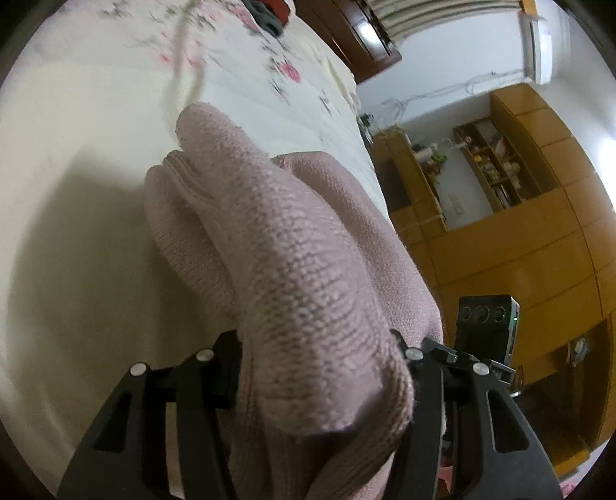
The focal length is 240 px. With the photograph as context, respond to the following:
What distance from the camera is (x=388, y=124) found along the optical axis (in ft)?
6.354

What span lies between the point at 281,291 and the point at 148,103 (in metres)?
0.247

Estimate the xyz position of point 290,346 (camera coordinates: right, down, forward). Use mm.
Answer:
(-5, 27, 64)

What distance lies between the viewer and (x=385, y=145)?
1.973 m

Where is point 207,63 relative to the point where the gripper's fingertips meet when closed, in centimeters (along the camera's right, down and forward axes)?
(-16.7, -34.5, 13.4)

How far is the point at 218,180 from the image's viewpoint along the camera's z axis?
0.291 feet

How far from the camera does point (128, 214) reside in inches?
5.24

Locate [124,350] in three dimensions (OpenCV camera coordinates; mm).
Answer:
(-111, 59, 101)

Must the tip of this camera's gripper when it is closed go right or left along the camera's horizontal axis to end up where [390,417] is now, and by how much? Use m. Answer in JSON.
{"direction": "right", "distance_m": 0.024}

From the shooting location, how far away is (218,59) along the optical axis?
11.82 inches

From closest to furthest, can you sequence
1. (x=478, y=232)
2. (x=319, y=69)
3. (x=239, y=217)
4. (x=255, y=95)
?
(x=239, y=217) → (x=255, y=95) → (x=319, y=69) → (x=478, y=232)

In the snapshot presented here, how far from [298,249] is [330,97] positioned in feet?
3.047

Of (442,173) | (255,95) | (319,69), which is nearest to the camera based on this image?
(255,95)

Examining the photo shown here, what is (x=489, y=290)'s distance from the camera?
1197 millimetres

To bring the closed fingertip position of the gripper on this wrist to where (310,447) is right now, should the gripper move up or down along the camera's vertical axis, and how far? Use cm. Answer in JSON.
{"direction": "down", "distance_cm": 3.1}

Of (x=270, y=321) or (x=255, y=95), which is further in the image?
(x=255, y=95)

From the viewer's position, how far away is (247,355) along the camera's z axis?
71 millimetres

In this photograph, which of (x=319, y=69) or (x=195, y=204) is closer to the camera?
(x=195, y=204)

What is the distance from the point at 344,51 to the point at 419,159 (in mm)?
1170

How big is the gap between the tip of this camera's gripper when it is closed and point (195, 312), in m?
0.090

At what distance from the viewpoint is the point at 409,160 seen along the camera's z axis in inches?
71.92

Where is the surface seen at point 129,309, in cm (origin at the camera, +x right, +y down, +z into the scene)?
(-11.4, 3.5, 11.4)

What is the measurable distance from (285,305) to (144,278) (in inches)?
4.83

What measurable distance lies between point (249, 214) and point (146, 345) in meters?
0.114

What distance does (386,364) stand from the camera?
6.8cm

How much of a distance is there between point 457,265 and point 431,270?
0.193 meters

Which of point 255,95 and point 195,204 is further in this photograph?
point 255,95
